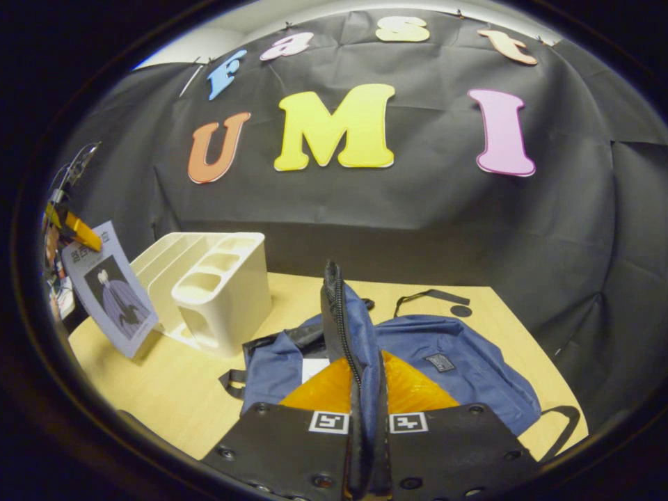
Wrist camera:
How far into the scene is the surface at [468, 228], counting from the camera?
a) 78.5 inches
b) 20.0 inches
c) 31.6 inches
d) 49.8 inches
b)
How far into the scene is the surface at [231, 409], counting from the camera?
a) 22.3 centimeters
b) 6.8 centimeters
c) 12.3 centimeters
a)
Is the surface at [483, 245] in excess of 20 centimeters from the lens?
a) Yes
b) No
a)
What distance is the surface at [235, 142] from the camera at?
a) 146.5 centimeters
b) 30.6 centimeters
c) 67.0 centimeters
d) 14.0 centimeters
c)
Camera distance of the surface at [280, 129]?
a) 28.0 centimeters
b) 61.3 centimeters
b)
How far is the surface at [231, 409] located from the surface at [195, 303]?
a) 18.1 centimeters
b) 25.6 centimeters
a)
